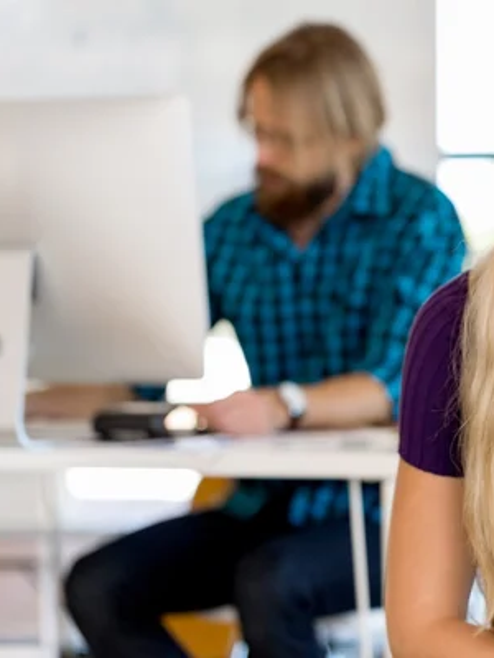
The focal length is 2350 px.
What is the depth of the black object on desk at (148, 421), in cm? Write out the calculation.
Endpoints: (92, 425), (200, 418)
Actual size ≈ 12.3 cm
Size in the image = √((200 - 92)² + (425 - 418)²) = 108 px
Distance = focal length × actual size / size in the image = 2350 × 12.3 / 108 = 267.6 cm
